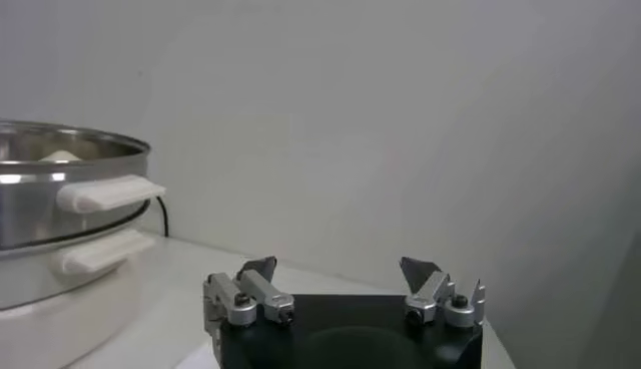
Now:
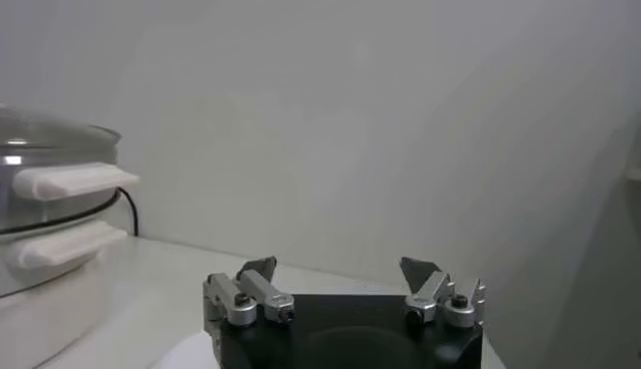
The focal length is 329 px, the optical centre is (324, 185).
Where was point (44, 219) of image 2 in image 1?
[84, 227]
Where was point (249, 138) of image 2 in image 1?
[273, 146]
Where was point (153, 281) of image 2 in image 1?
[180, 282]
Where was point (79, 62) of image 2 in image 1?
[117, 74]
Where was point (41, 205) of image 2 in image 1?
[81, 216]
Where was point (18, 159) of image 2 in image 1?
[62, 176]
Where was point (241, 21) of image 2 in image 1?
[267, 32]
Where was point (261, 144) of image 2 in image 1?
[284, 152]
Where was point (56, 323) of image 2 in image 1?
[93, 322]
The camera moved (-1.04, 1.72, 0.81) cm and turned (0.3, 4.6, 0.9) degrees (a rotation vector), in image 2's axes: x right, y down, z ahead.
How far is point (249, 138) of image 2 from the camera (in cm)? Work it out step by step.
Match in image 1: (273, 146)
Lens distortion: small
Corrected for the turn = (273, 146) rotated by (-0.3, -4.6, -0.9) degrees = (245, 148)
Disparity in y = 148 - 138 = 10 px
Pixels from centre = 148 - 185 = -37 px
Depth = (focal length * move down - pixels from centre * move ahead) / disparity = (329 * 1.72 - (-37) * 0.81) / 10 = (565.88 - (-29.97)) / 10 = 595.85 / 10 = 59.6 cm
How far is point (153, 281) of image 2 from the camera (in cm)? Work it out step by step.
Match in image 1: (180, 282)
Lens distortion: small
Corrected for the turn = (180, 282) rotated by (-0.3, -4.6, -0.9) degrees = (149, 290)
Disparity in y = 290 - 281 = 9 px, too small to triangulate
Depth ≈ 49.0 cm
